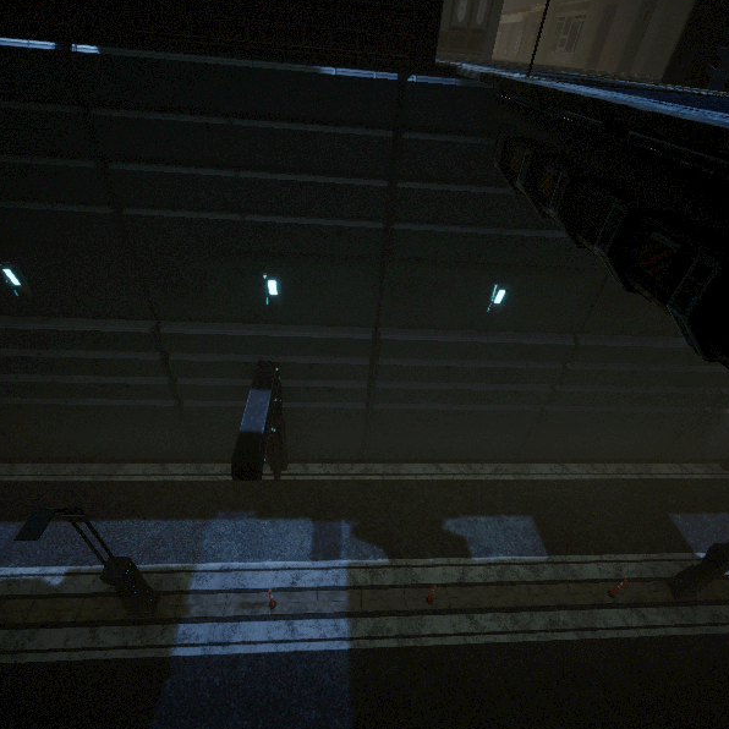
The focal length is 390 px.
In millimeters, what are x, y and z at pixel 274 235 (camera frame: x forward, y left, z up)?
(8991, 2069, 2993)

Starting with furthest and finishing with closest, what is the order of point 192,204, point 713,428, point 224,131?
point 713,428 > point 192,204 > point 224,131

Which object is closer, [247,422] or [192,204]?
[192,204]

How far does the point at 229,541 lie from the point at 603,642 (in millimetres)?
11056

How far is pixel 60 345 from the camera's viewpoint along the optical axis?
1072cm

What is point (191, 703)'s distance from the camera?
9.41m

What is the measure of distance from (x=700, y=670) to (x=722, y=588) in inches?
116

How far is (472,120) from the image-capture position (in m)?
7.64

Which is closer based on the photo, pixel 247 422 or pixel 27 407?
pixel 247 422

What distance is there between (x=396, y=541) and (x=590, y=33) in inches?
1038

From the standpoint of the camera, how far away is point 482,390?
12.6 metres

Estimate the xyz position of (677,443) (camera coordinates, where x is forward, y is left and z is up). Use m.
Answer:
(15.21, -12.21, -3.06)

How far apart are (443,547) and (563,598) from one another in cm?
364

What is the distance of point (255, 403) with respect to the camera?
1007 centimetres

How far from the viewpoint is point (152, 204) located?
847 centimetres

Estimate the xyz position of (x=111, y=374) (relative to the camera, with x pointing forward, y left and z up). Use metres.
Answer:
(11.46, 7.31, -0.28)

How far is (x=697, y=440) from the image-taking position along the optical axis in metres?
15.2

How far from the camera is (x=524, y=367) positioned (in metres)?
12.0

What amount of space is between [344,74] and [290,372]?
24.5 ft

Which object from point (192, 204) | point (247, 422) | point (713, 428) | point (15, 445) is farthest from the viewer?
point (713, 428)

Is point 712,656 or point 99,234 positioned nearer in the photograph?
point 99,234

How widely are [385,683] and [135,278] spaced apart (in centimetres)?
1183

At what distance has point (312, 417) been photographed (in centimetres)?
1301
